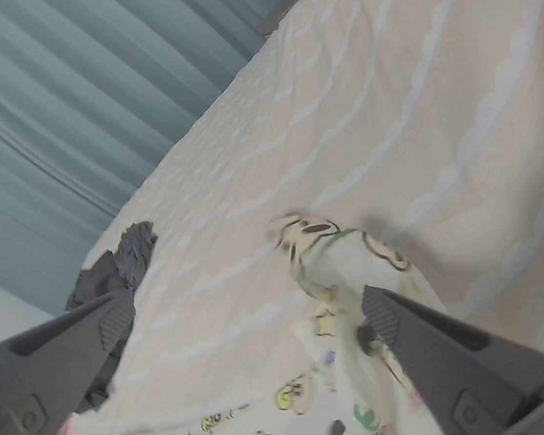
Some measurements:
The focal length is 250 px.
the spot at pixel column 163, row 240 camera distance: 0.550 m.
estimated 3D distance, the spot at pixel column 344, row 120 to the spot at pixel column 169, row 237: 0.431 m.
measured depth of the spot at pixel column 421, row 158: 0.191 m.
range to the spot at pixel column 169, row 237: 0.534 m.
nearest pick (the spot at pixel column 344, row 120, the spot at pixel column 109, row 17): The spot at pixel column 344, row 120.
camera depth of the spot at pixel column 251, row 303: 0.269 m.
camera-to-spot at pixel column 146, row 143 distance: 1.247 m.
